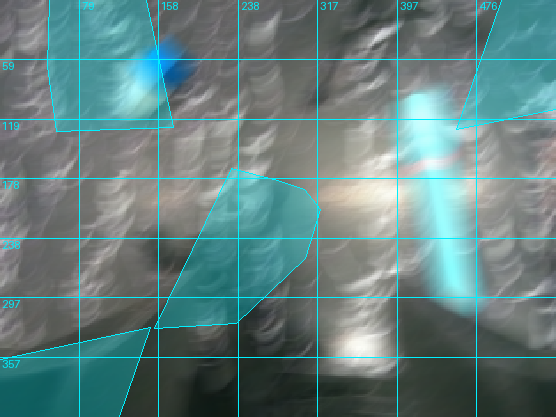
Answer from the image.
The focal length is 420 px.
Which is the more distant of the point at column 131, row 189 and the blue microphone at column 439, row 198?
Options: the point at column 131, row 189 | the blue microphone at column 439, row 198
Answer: the point at column 131, row 189
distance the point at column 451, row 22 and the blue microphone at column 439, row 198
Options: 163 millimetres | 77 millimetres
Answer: 163 millimetres
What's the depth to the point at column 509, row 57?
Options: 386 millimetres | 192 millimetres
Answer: 386 millimetres
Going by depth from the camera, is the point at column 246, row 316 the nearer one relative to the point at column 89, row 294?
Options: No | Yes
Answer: Yes
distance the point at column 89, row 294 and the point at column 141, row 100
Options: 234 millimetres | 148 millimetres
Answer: 234 millimetres
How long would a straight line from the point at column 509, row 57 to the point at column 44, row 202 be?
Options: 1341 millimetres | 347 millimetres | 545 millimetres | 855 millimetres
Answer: 545 millimetres
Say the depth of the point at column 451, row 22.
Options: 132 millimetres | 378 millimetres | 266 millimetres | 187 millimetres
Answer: 378 millimetres
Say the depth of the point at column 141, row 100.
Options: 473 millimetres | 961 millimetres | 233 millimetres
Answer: 473 millimetres
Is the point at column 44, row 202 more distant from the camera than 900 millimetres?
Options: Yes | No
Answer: No
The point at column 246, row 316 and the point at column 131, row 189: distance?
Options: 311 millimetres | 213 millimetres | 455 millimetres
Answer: 213 millimetres
